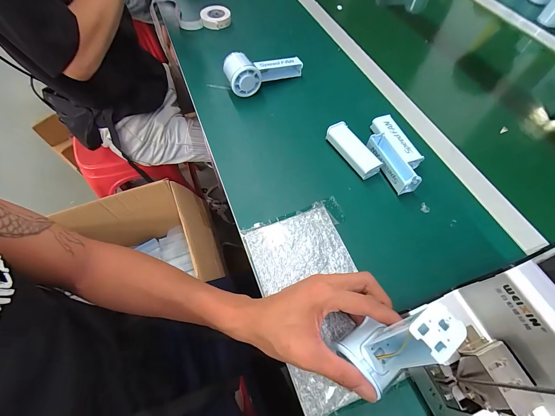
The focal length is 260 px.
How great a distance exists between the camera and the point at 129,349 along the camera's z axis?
36.7 centimetres

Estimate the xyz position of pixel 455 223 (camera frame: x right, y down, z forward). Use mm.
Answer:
(255, 23, 378)

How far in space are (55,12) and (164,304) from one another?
1.611ft

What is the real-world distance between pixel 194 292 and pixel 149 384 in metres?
0.181

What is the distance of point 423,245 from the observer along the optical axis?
39.3cm

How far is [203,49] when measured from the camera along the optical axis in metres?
0.630

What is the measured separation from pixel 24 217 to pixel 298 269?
0.976ft

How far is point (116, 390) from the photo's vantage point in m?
0.320

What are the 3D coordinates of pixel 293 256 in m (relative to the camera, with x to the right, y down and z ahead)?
(0.021, 0.064, 0.348)

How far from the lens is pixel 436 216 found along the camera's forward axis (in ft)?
1.268

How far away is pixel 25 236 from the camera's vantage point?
254 millimetres

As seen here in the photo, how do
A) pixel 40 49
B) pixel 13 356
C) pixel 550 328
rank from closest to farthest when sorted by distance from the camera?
pixel 550 328
pixel 13 356
pixel 40 49

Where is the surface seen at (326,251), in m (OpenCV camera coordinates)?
(0.066, 0.058, 0.352)

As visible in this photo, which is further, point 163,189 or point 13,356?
point 163,189

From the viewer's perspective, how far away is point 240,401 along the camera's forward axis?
0.488m

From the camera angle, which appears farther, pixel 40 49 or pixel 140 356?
pixel 40 49

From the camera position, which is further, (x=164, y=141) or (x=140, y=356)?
(x=164, y=141)

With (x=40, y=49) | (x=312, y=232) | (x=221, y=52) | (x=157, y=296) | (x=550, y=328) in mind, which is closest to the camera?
(x=550, y=328)

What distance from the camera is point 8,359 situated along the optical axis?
202mm

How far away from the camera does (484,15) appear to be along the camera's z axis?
899 mm

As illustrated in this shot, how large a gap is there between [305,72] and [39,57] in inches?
18.46

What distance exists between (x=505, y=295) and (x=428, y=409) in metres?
0.156

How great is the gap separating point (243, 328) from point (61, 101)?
2.471 feet
